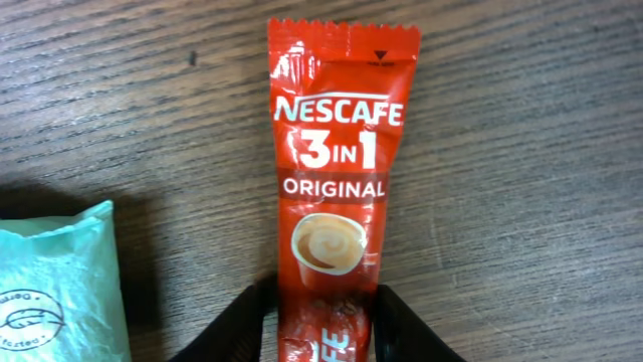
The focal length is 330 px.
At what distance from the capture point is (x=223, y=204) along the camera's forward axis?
8.9 centimetres

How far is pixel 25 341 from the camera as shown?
0.08m

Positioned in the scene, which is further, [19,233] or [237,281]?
[237,281]

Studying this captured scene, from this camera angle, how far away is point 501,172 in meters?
0.09

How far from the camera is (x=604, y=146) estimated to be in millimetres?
89

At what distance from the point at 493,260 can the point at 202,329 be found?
9.1 centimetres

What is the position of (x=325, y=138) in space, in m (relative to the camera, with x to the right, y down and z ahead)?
(0.001, -0.009, 0.072)

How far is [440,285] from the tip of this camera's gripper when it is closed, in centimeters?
3.8

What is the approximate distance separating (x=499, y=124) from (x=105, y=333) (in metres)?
0.12

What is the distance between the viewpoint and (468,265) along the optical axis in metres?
0.10

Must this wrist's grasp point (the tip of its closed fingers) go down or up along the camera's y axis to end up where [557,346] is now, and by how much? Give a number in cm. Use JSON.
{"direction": "down", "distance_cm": 2.0}

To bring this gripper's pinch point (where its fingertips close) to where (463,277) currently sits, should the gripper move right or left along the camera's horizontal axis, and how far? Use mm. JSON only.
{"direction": "right", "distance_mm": 44}

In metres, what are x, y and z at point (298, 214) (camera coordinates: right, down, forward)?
(-0.005, 0.008, 0.077)

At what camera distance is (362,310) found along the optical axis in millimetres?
84

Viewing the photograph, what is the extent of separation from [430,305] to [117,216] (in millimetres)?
95

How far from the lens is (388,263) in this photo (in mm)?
96

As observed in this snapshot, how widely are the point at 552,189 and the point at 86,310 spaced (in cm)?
12.8

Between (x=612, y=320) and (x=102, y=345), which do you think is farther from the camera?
(x=612, y=320)

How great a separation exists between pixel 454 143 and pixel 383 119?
2.7cm

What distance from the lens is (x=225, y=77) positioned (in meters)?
0.08

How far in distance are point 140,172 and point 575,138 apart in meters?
0.12

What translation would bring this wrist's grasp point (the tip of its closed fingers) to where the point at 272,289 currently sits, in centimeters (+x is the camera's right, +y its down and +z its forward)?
(-1.3, -0.2, 0.2)

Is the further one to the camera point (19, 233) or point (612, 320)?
point (612, 320)

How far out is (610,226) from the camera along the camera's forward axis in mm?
96

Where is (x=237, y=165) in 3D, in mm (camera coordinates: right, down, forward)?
(-21, -4, 86)
